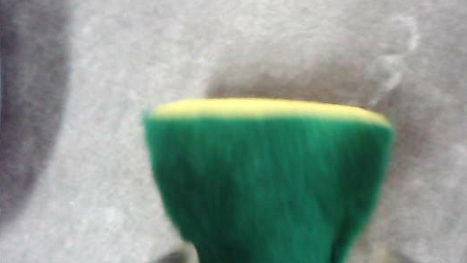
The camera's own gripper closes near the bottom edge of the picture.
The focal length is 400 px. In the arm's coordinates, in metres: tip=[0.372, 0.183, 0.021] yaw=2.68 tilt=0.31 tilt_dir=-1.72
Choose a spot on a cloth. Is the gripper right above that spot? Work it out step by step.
Cloth: at (269, 233)
Spot straight below the gripper: (285, 255)
Offset right in the picture ≈ -0.001 m
Offset up in the picture ≈ 0.014 m
Picture right, in the arm's axes = (cos(yaw), sin(yaw)) = (cos(2.68), sin(2.68)) = (-0.895, 0.445)
Picture up, in the arm's axes = (-sin(yaw), cos(yaw)) = (-0.445, -0.895)
Move = offset right · picture right + offset up · picture up = -0.001 · (-0.895, 0.445) + 0.014 · (-0.445, -0.895) = (-0.005, -0.013) m
Target = tip + move = (0.372, 0.183) + (-0.005, -0.013) = (0.367, 0.170) m
Distance to move = √((-0.005)² + (-0.013)²) = 0.014 m
Lined up (within 0.02 m)? 0.014 < 0.02, so yes
